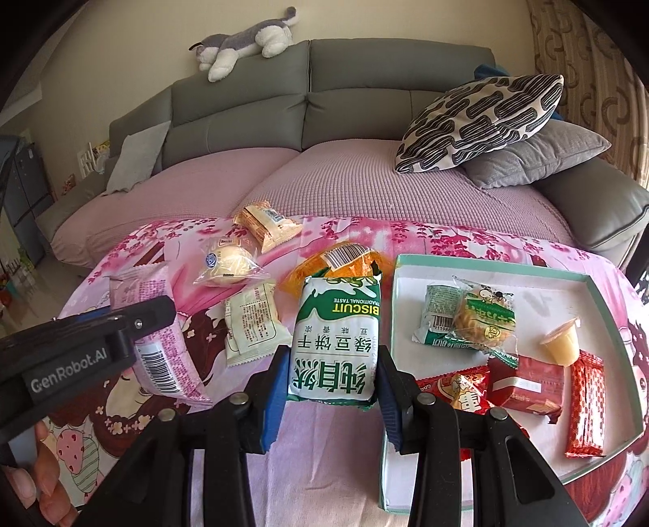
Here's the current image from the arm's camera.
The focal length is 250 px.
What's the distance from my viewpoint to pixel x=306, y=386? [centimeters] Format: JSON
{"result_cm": 10.4}

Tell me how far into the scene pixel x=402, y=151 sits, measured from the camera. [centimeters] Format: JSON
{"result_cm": 45.9}

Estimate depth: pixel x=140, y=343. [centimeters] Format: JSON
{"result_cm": 11.2}

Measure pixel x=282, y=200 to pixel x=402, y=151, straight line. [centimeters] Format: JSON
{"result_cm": 27.5}

